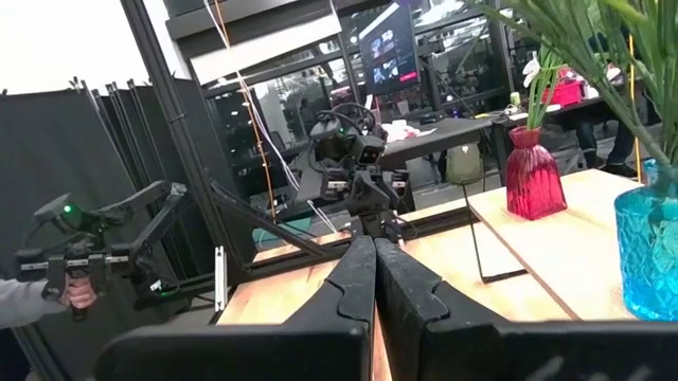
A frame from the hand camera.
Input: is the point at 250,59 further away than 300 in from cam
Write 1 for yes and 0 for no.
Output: 0
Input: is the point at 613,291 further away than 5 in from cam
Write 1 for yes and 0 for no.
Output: 1
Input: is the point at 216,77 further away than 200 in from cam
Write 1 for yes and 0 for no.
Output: 0
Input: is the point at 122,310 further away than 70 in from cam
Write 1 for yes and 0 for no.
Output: 1
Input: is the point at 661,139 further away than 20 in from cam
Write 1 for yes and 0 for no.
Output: 0
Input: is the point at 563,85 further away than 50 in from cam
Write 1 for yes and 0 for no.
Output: 1
